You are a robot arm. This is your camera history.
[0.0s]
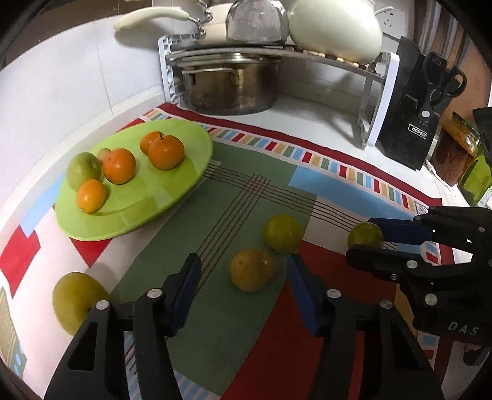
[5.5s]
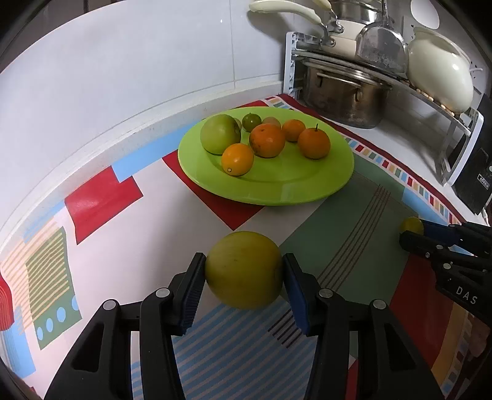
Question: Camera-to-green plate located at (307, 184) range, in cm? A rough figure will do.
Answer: 18

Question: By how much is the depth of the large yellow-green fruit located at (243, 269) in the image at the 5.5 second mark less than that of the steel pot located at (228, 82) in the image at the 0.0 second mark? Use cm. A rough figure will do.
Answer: 17

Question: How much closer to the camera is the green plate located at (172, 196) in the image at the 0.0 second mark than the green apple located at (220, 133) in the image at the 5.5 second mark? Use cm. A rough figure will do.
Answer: 4

